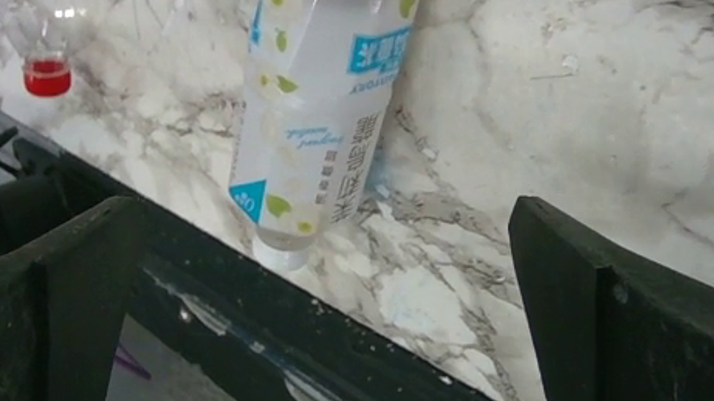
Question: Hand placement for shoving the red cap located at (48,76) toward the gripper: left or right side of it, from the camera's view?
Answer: left

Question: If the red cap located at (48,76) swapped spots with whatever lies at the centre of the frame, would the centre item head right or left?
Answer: left

